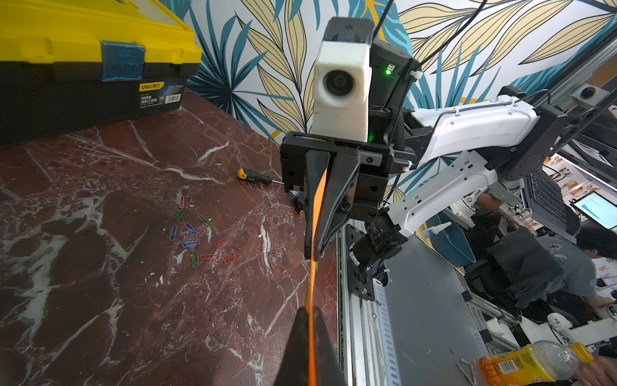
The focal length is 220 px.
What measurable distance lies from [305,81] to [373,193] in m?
0.530

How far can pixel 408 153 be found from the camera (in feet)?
0.894

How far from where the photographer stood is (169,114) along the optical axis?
1.735 feet

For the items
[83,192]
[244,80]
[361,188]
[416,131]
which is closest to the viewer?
[361,188]

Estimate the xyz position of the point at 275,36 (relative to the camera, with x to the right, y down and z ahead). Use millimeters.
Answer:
(-88, -394, 584)

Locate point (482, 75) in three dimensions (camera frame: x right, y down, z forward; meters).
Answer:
(0.473, -0.294, 0.583)

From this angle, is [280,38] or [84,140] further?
[280,38]

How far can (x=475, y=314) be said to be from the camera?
0.712 metres

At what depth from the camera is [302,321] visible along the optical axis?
82 mm

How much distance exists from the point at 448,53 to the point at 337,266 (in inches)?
23.18

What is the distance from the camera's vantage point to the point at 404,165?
10.91 inches

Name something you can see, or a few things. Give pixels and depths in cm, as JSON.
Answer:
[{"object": "small screwdriver", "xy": [255, 176], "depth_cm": 53.0}]

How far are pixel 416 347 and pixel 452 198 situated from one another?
32.3cm

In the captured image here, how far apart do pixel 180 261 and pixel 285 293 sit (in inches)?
7.24

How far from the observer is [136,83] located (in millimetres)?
400

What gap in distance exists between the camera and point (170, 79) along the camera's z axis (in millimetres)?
463

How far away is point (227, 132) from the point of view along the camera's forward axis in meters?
0.610

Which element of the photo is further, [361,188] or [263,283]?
[263,283]
